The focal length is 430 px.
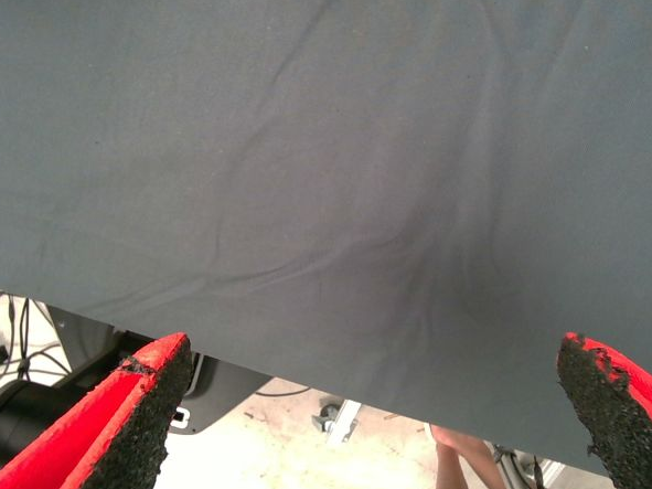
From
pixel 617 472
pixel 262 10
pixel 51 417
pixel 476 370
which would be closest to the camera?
pixel 617 472

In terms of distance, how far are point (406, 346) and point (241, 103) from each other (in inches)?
8.26

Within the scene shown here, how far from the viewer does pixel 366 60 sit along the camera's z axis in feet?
0.848

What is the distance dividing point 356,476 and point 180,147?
156.7 centimetres

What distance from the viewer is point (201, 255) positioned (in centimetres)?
30.3

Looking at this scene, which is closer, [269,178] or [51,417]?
[269,178]

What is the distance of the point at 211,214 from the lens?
29.3cm

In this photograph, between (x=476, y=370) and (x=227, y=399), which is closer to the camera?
(x=476, y=370)

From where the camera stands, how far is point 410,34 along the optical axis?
253mm

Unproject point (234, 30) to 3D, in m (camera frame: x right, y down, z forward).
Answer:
(-0.056, -0.131, 0.256)

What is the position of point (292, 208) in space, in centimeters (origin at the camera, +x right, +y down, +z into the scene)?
(-2.2, -2.5, 29.0)

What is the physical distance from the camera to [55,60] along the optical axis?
0.869 feet

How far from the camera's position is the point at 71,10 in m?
0.256

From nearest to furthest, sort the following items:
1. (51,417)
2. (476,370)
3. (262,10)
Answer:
(262,10) < (476,370) < (51,417)

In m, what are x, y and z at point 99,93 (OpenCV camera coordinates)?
(-0.144, -0.096, 0.270)

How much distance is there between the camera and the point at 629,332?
31.4 cm

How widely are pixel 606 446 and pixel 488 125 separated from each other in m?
0.226

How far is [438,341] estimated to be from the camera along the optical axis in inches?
12.61

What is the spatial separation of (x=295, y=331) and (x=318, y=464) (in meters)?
1.406

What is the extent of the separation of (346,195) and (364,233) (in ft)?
0.096

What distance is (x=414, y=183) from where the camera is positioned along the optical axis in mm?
282

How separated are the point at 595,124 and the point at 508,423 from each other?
0.783ft

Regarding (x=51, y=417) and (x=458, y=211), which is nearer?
(x=458, y=211)
